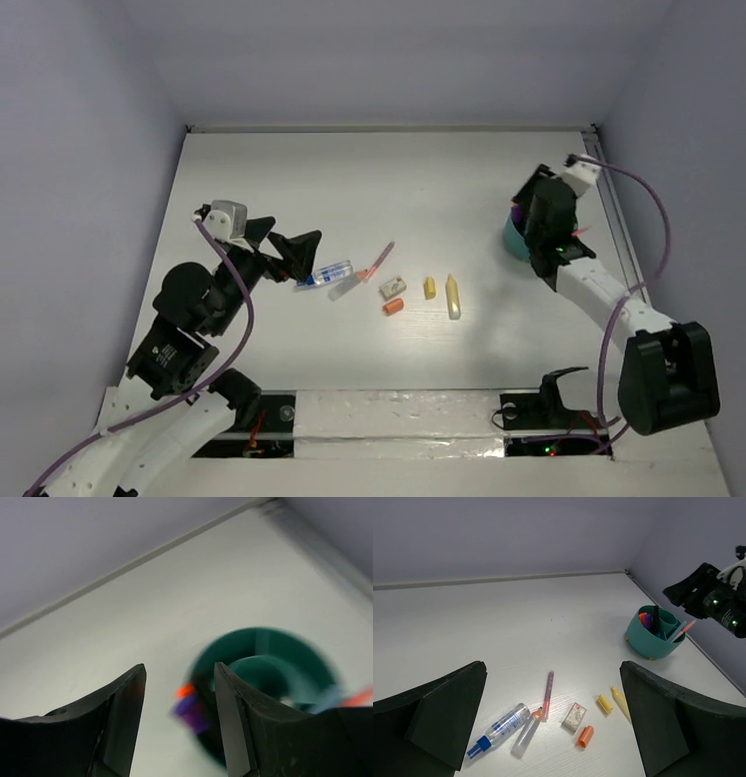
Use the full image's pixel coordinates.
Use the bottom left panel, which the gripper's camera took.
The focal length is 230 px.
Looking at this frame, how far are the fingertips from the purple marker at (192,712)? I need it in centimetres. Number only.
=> 7.2
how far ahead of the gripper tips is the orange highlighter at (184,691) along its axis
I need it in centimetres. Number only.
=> 2.2
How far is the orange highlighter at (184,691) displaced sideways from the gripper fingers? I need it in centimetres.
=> right by 0.3
